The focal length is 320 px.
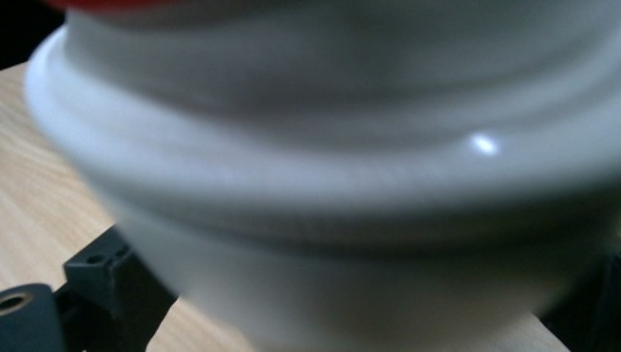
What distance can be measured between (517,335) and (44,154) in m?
0.347

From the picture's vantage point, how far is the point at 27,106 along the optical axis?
1.098 ft

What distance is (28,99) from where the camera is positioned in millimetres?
331

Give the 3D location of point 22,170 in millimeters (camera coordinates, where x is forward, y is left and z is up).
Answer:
(254, 231, 4)

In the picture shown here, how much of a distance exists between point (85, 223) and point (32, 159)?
0.370 feet

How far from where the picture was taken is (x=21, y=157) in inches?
10.54

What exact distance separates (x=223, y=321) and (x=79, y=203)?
14.8 centimetres

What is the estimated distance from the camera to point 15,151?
275 mm

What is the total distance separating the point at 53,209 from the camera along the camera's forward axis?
0.717 feet

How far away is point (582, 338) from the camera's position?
0.185ft

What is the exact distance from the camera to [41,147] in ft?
0.906

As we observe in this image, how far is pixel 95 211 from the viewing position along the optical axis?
0.213m

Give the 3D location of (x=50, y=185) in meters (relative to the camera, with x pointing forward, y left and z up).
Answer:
(0.238, 0.195, -0.007)

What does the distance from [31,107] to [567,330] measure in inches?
16.99

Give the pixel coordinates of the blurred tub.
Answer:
(350, 182)
